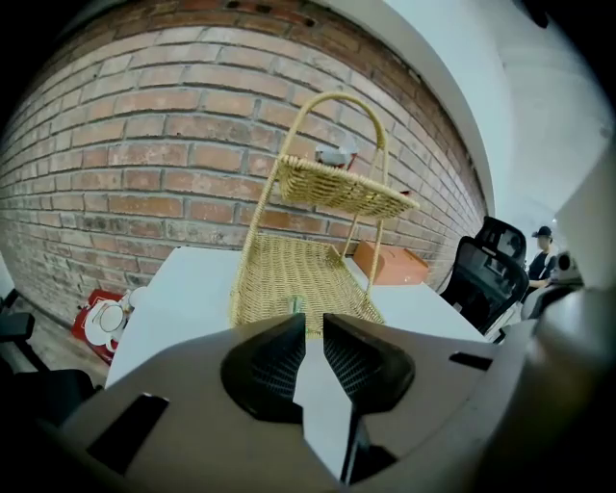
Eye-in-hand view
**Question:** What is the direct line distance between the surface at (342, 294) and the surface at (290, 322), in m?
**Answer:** approximately 0.218 metres

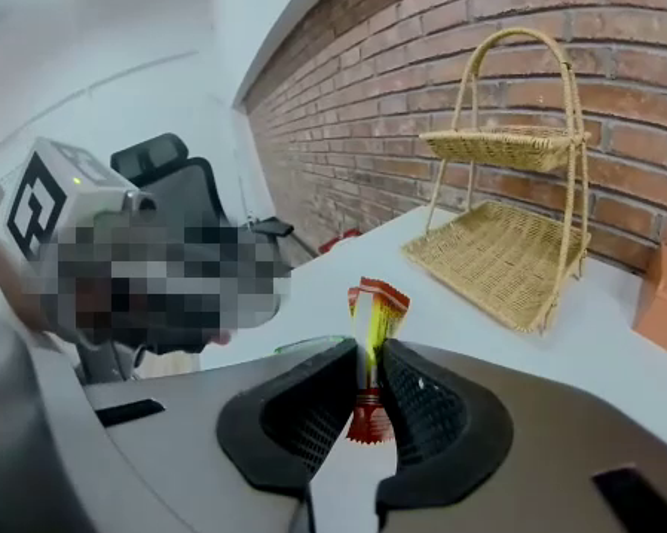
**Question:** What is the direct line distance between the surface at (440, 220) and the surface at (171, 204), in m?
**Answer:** approximately 1.101 metres

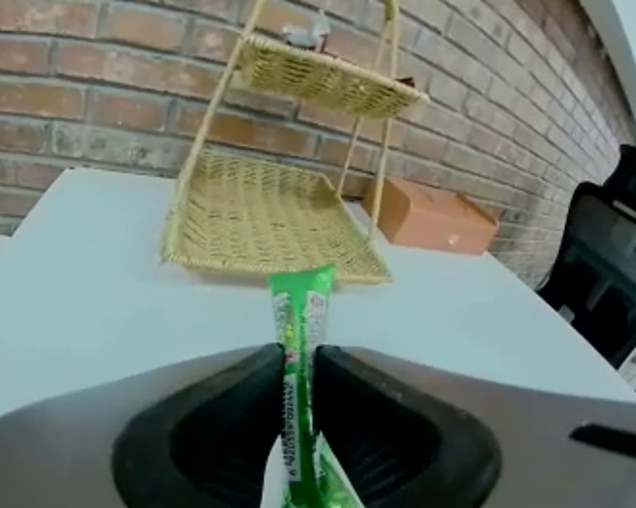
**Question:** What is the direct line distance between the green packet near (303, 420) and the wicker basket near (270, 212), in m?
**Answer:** approximately 0.321 metres

